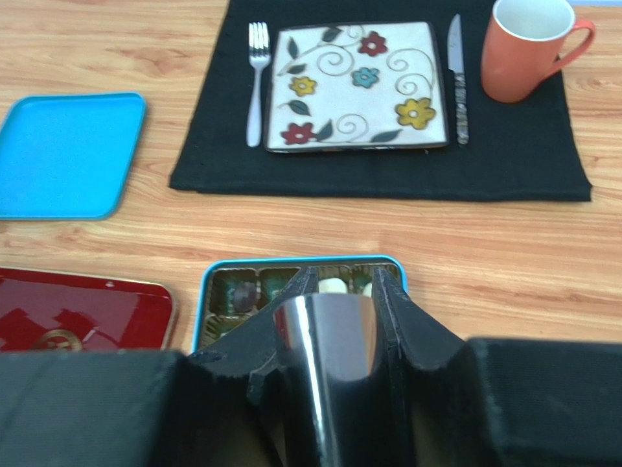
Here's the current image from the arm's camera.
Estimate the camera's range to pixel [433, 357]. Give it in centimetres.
Somewhere near 7.1 centimetres.
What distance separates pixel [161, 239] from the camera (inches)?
It's roughly 18.6 inches from the lens.
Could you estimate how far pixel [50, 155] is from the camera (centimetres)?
Around 54.2 centimetres.
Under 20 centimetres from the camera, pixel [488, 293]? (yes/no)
No
